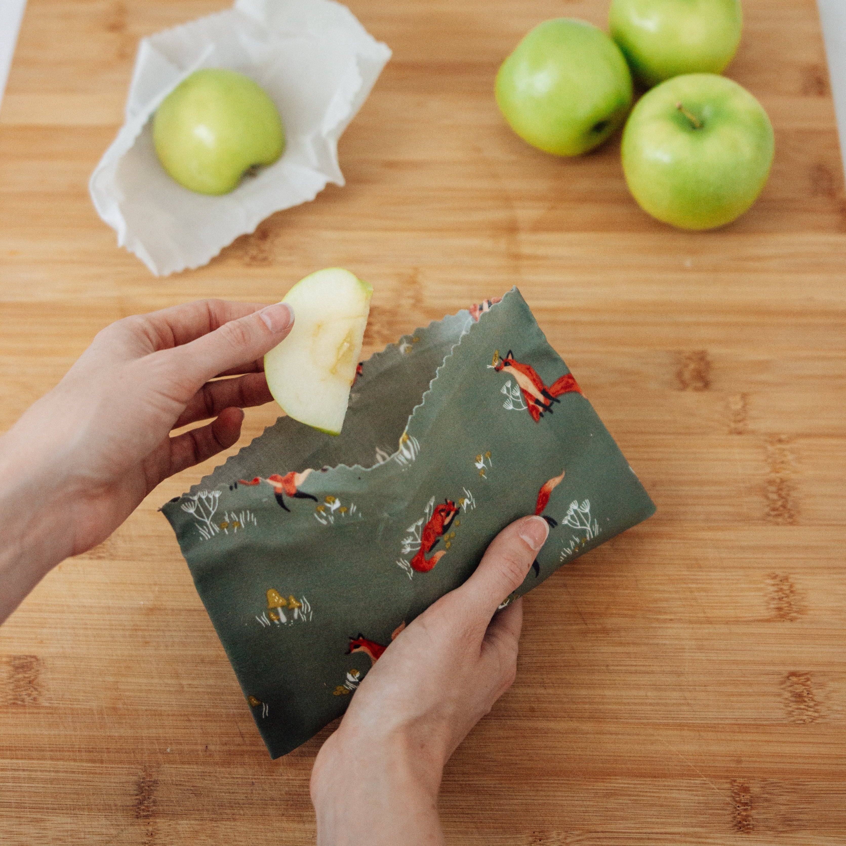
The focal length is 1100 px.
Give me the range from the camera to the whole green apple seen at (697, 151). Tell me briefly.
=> Depth: 51.3 cm.
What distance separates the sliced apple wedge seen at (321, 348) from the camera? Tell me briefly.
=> Maybe 45.9 cm.
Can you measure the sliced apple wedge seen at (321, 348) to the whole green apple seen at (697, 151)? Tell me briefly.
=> Around 20.3 cm, point to point.
